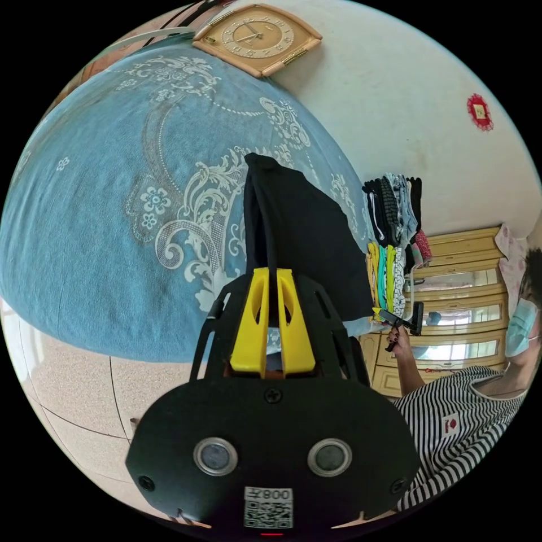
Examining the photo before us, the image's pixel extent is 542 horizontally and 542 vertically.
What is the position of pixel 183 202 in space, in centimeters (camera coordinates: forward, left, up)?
(23.4, 15.7, 12.9)

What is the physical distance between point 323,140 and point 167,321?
3.588 ft

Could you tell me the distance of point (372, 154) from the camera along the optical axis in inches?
34.66

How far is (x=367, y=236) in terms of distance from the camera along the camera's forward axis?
1044 mm

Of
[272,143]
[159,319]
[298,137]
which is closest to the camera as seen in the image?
[159,319]

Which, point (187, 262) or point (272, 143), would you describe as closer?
point (187, 262)

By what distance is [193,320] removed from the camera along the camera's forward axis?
233 mm

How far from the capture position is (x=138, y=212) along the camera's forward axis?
7.09 inches

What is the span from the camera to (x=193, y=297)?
238 mm

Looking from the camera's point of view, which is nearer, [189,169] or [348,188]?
[189,169]

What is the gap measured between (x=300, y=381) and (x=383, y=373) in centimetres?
281.3

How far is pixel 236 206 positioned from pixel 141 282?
9.11 inches

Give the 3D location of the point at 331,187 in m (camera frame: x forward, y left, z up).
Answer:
(0.677, -0.286, 0.436)

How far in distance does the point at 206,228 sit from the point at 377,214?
50.52 inches

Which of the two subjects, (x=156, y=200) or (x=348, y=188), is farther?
(x=348, y=188)

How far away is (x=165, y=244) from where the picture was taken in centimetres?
21.3

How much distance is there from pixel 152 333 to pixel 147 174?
0.862 feet

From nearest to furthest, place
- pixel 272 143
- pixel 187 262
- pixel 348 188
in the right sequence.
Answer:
1. pixel 187 262
2. pixel 272 143
3. pixel 348 188

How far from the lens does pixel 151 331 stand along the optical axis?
186mm

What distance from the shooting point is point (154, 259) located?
7.85 inches

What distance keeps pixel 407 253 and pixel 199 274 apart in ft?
6.51

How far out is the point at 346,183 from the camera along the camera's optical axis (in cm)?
86.3

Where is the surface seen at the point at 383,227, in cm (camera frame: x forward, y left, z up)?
(100.9, -84.5, 36.9)
